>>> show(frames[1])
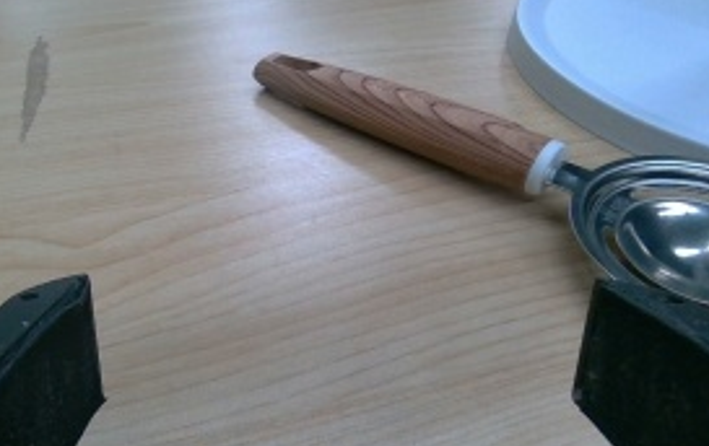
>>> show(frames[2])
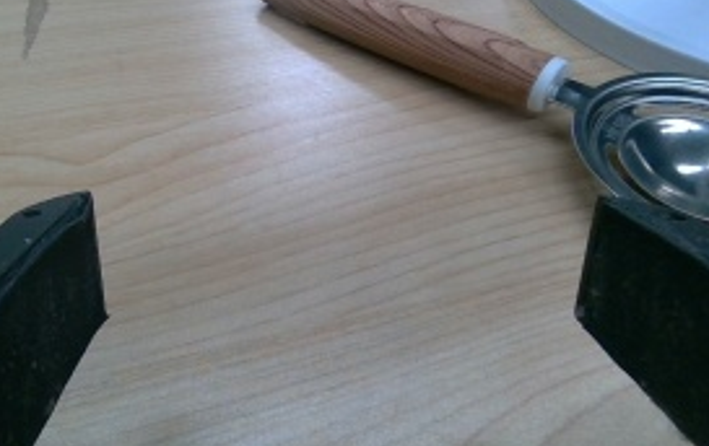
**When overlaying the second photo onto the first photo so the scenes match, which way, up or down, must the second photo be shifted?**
Down

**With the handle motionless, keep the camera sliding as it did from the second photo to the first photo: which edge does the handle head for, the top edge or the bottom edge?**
The bottom edge

